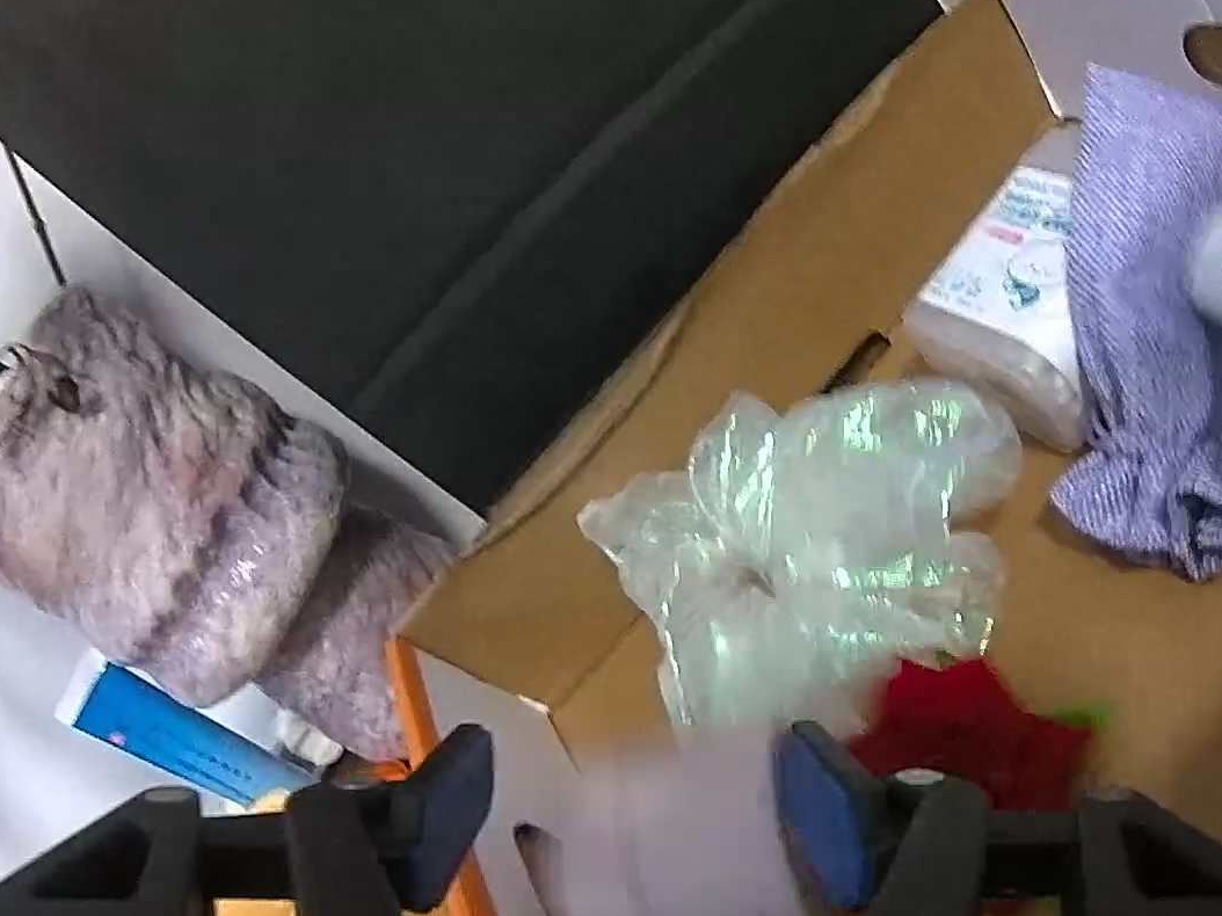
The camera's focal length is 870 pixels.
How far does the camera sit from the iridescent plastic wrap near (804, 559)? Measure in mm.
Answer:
209 millimeters
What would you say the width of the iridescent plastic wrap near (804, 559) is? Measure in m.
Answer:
0.105 meters
